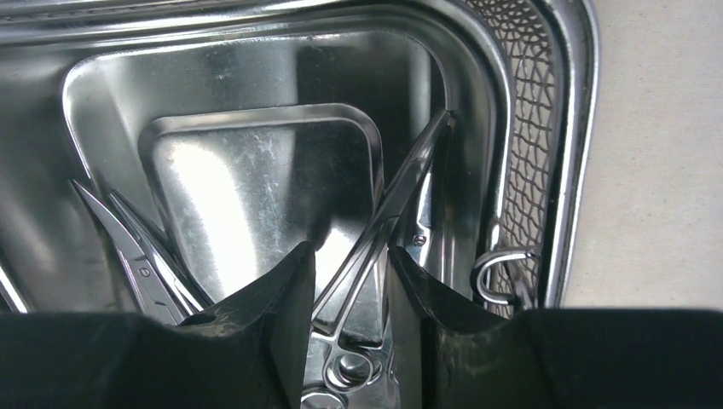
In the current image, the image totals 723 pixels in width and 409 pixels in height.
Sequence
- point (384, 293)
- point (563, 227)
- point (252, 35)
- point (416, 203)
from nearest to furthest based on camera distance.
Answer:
point (563, 227) → point (252, 35) → point (416, 203) → point (384, 293)

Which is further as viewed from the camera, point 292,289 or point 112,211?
point 112,211

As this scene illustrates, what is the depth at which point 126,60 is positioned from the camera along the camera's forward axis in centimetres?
13.1

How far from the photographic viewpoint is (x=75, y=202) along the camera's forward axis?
0.499 ft

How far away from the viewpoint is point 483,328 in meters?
0.070

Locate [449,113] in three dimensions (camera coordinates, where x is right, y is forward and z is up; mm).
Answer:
(34, 134, 35)

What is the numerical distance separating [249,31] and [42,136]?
0.090 meters

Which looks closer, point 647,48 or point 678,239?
point 647,48

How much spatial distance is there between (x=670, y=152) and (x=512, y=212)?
0.091 meters

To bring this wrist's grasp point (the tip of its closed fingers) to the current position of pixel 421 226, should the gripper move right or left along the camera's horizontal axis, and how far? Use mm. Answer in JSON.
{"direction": "right", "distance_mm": 30}

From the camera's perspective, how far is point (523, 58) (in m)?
0.092

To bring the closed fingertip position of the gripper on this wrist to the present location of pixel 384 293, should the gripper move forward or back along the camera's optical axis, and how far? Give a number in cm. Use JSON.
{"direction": "forward", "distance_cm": 2.3}

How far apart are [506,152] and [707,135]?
10.0cm

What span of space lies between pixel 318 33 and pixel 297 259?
0.254ft

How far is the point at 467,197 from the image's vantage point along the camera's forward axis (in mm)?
142

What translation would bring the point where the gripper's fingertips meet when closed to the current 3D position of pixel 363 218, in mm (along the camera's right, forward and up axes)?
(6, 7, 14)

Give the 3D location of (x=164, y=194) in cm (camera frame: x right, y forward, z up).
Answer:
(-8.1, 15.5, 0.6)

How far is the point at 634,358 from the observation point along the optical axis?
3.2 cm

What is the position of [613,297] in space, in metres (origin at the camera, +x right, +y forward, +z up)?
(0.122, 0.174, -0.042)

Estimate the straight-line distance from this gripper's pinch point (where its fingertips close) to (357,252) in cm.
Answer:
1.1

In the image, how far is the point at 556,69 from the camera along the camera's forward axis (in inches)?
2.95

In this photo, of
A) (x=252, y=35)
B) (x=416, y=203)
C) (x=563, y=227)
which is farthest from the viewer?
(x=416, y=203)

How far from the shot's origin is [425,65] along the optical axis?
129 mm

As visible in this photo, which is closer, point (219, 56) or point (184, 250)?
point (219, 56)

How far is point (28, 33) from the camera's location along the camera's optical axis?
12.2 cm

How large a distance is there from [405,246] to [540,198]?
0.073 meters

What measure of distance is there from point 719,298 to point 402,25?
19.1 centimetres
